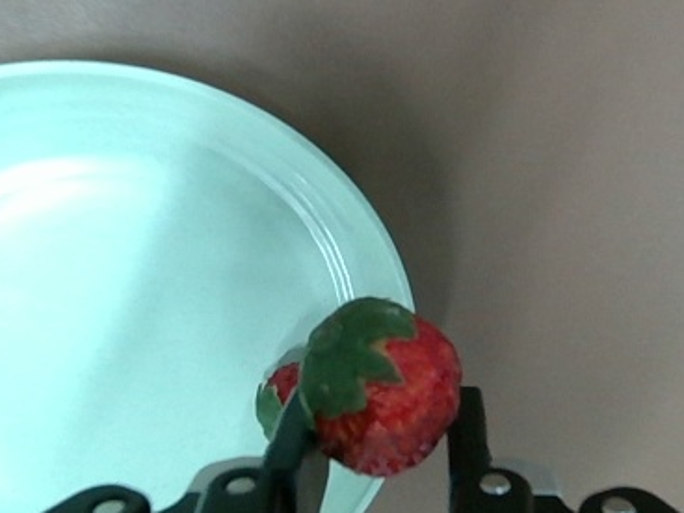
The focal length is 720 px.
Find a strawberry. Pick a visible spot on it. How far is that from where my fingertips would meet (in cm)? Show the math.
Where the fingertips would meet: at (384, 429), depth ≈ 16.4 cm
Strawberry: at (376, 376), depth ≈ 13.8 cm
Ahead = object depth - fingertip depth = 13.8 - 16.4 = -2.6 cm
Right of the fingertips ≈ 0.0 cm
Down from the fingertips ≈ -2.0 cm
Total distance = √(ahead² + right² + down²) = √((-2.6)² + 0.0² + (-2.0)²) = 3.3 cm
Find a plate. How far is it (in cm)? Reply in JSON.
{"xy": [82, 251], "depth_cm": 21.8}
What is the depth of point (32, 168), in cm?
20.9
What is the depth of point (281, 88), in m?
0.23
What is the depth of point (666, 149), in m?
0.27
